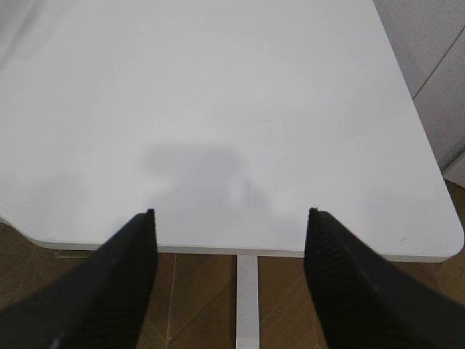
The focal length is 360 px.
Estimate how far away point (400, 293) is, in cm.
7.3
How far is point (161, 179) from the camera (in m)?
0.351
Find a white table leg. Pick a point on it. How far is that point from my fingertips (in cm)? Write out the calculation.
Where the fingertips would meet: at (230, 236), depth: about 12.1 cm
White table leg: at (247, 302), depth: about 109.3 cm
Ahead = object depth - fingertip depth = 109.3 - 12.1 = 97.2 cm
Right of the fingertips: about 4.2 cm
Down from the fingertips: about 40.6 cm
Distance = sqrt(ahead^2 + right^2 + down^2) = sqrt(97.2^2 + 4.2^2 + 40.6^2) = 105.4 cm
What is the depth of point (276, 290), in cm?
112.5
